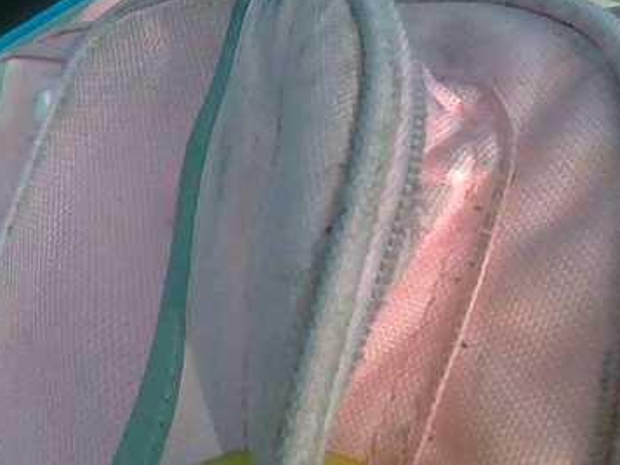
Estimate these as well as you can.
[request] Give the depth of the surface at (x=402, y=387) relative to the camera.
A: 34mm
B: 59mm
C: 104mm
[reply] C
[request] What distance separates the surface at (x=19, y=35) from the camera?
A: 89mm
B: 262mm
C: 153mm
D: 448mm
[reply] D
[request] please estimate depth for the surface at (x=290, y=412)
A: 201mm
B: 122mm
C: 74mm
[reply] C
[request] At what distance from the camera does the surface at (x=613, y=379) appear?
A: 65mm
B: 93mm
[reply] B
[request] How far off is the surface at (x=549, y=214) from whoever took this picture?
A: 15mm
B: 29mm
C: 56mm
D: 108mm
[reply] D
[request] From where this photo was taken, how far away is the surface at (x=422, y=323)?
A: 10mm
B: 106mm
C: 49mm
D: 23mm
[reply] B
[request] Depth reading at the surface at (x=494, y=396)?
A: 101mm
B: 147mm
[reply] A
